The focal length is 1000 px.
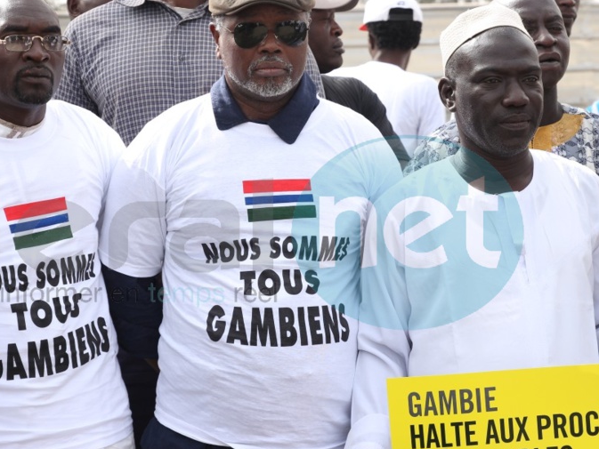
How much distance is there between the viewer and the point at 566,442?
296 centimetres

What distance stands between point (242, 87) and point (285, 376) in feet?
3.00

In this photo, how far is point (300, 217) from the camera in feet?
10.2

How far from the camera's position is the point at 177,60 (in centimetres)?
405

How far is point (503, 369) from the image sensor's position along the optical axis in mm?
2940

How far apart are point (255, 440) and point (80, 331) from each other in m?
0.66

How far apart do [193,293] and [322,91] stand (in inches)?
53.1

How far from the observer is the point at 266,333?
120 inches

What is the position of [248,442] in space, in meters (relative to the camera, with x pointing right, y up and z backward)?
(-0.15, -0.66, -3.04)

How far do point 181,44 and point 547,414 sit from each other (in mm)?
2091

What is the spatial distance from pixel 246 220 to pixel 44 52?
89cm

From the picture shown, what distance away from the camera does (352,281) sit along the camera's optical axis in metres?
3.19

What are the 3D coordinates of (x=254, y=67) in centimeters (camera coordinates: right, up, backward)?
(-14, 50, -315)

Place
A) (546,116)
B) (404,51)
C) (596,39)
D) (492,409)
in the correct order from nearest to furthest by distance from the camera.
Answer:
(492,409) < (546,116) < (404,51) < (596,39)

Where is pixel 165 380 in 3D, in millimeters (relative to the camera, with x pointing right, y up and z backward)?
(-426, -500, -3197)

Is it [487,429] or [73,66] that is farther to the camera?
[73,66]

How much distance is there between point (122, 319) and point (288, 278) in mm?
650

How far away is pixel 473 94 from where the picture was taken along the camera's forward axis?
123 inches

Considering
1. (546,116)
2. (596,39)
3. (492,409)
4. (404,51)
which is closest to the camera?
(492,409)

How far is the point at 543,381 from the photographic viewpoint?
2.92m

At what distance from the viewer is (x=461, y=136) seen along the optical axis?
3.22 m

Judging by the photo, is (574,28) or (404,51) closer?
(404,51)

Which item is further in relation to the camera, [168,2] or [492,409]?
[168,2]
